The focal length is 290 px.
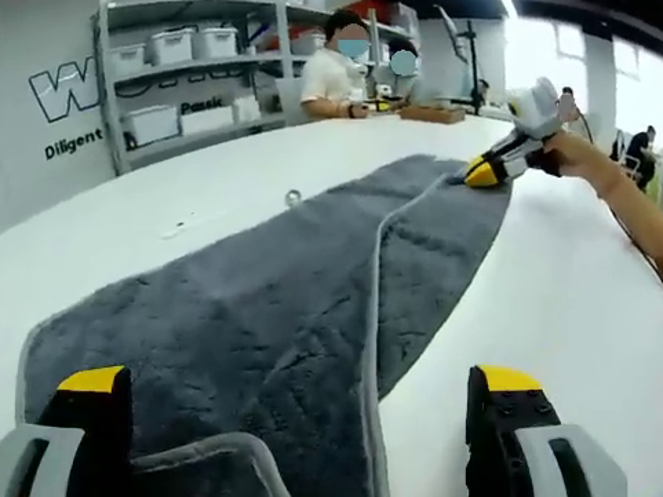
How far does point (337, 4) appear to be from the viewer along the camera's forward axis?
120.30 inches

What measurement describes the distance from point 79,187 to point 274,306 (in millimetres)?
2493

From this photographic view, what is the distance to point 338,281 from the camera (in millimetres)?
228

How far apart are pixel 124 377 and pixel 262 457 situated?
7.0cm

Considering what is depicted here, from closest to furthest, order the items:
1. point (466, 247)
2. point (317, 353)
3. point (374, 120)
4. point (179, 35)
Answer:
point (317, 353)
point (466, 247)
point (374, 120)
point (179, 35)

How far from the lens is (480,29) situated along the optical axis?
376.1 cm

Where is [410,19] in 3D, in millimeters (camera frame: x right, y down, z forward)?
(1449, -3761, 3656)

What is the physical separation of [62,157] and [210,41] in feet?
4.835

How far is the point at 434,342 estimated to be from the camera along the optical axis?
0.557 ft

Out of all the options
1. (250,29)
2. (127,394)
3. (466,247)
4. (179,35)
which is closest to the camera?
(127,394)

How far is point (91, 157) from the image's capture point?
167.3cm

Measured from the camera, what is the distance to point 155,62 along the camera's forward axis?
4.721 feet

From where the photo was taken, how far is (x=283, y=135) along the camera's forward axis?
3.043 feet

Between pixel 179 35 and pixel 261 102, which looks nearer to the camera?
pixel 179 35

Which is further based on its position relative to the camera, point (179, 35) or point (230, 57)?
point (230, 57)

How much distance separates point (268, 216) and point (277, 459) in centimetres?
27.9

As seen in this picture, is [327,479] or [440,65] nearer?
[327,479]

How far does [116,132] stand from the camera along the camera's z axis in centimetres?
140.3

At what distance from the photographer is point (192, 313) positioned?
196 millimetres

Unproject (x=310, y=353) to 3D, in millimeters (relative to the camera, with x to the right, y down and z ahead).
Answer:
(-11, 62, 166)

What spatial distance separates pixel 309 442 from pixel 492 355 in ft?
0.388

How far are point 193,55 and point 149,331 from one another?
2350mm

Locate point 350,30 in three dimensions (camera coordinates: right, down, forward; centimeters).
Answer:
(14.4, -118.2, 127.8)
